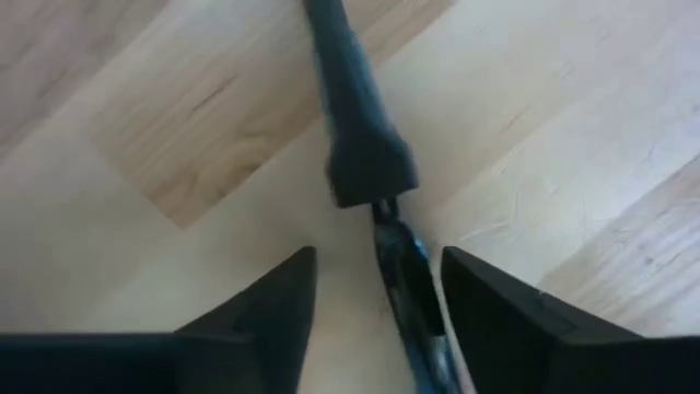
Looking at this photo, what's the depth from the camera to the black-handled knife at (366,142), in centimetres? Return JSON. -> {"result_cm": 8.7}
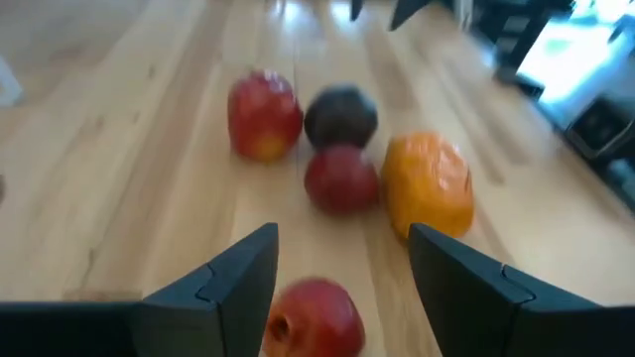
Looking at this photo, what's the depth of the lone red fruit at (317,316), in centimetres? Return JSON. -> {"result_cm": 13.2}
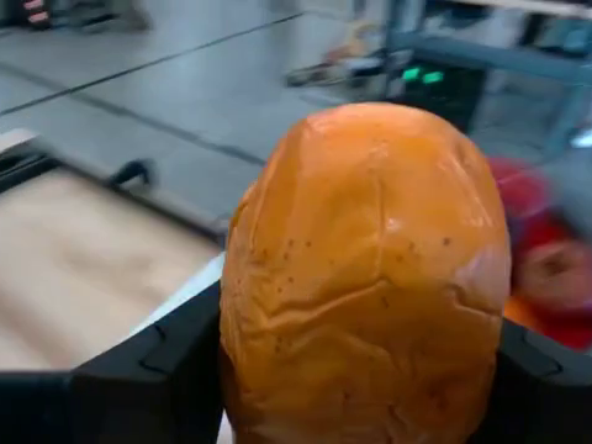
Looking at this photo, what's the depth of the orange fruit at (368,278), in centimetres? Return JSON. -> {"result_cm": 6.1}
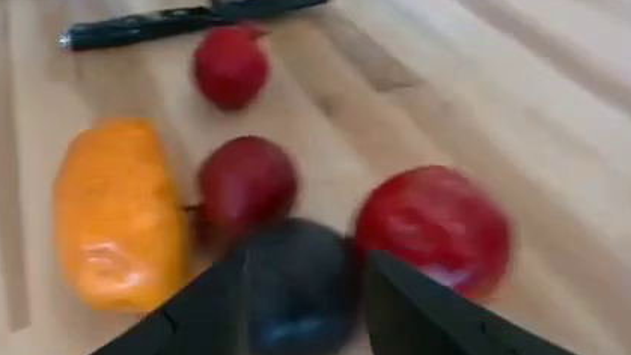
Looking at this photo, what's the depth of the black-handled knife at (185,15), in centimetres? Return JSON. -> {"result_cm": 36.1}
